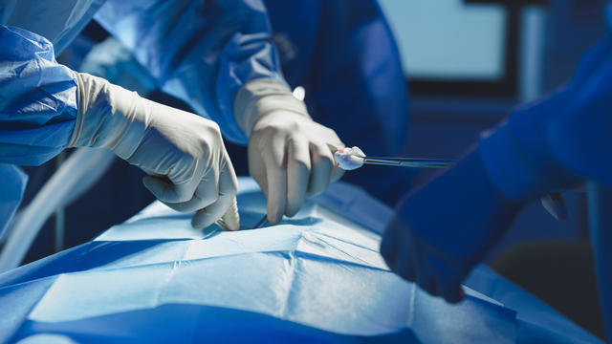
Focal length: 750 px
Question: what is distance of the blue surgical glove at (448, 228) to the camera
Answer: 0.676 m

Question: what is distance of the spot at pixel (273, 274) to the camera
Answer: 0.732 m

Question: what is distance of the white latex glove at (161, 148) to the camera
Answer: 0.848 m

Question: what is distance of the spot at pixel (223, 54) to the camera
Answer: 1.178 m

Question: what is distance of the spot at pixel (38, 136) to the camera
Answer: 0.778 m

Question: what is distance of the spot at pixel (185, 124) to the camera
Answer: 0.863 m

